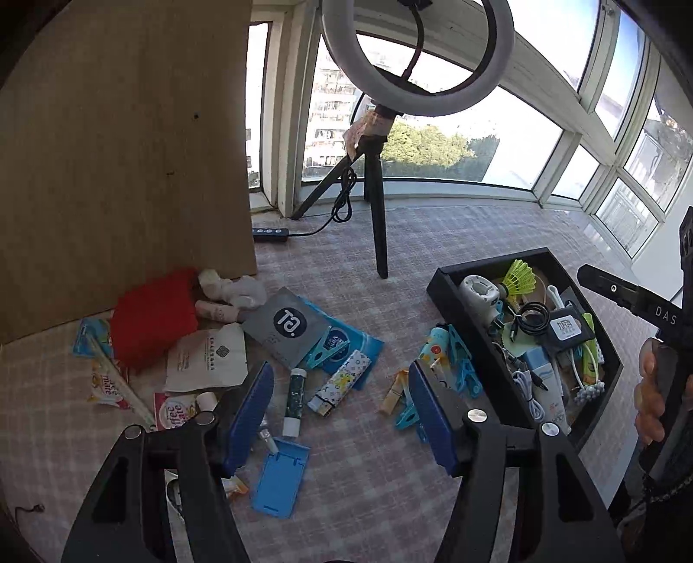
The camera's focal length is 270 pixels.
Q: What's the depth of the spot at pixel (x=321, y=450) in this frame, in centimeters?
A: 22.5 cm
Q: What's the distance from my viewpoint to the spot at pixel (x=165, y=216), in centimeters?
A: 23.4 cm
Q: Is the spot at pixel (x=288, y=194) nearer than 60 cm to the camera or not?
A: Yep
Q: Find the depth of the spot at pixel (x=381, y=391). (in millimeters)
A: 273 mm
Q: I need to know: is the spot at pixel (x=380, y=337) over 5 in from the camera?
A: Yep
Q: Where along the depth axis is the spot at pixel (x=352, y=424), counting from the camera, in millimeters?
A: 246 mm
